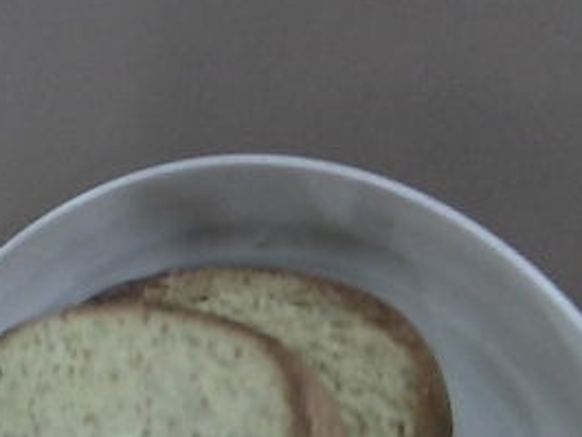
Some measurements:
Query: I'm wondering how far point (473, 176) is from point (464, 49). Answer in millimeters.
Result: Estimated: 31 mm.
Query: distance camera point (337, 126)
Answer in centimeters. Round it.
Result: It's 24 cm away.
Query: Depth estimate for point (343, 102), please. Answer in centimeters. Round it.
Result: I'd estimate 24 cm.
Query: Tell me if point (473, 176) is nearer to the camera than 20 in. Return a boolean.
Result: True
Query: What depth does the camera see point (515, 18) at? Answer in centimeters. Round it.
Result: Somewhere near 23 cm.
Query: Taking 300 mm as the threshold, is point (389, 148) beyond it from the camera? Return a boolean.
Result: False
